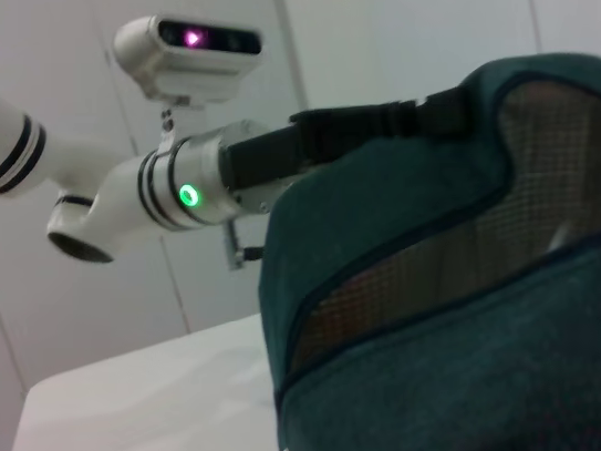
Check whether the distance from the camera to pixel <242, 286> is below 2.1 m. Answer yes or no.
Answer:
yes
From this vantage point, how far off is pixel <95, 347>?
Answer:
1.49 m
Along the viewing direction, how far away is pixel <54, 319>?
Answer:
1.46 m
